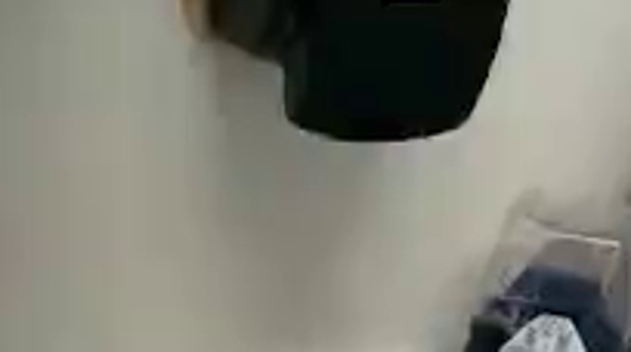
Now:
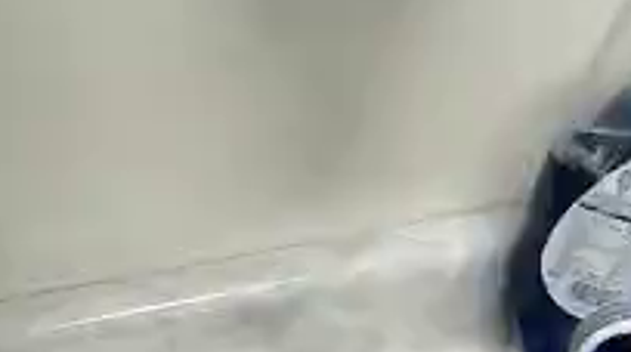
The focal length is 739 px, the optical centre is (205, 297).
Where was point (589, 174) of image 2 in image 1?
[506, 332]
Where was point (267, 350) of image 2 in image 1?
out of view
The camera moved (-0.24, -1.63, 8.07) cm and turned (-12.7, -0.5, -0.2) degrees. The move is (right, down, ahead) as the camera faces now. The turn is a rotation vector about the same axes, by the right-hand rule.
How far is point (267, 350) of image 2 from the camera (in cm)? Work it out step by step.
In image 1: out of view, so can't triangulate
Depth by eye ≈ 44.4 cm
